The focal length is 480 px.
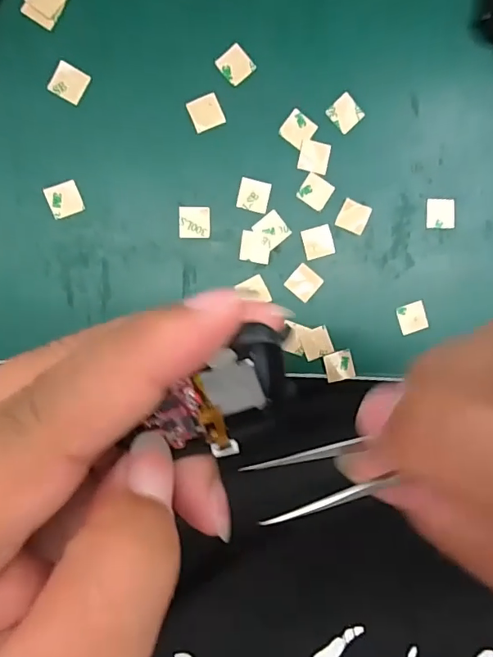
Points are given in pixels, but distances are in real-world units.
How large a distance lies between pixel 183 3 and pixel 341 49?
0.267 ft

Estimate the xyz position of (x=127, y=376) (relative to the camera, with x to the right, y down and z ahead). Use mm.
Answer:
(-22, 9, 89)

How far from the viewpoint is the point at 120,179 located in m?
0.236

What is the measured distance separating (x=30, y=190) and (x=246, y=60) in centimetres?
12.4

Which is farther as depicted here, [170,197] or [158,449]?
[170,197]

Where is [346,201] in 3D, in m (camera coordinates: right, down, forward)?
(0.052, -0.066, 0.252)

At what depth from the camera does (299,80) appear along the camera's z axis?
24.5cm

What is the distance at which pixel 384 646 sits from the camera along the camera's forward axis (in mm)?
181

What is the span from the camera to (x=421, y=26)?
24.8 centimetres

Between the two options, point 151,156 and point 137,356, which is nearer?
point 137,356

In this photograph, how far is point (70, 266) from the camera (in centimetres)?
23.8

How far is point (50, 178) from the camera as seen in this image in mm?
233

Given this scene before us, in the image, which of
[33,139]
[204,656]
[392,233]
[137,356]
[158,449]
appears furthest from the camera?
[392,233]

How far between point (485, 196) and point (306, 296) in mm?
112

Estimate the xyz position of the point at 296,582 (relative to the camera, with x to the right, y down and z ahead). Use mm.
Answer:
(20, 100, 191)

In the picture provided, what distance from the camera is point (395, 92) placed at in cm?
25.1

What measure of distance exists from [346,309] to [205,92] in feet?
0.427

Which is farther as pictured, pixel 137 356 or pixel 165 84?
pixel 165 84

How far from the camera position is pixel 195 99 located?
239 mm

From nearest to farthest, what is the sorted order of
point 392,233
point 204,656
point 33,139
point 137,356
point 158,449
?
point 137,356 → point 158,449 → point 204,656 → point 33,139 → point 392,233

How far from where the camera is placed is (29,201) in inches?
9.16

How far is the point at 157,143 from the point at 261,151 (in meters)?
0.052

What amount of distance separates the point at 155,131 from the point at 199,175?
1.17 inches
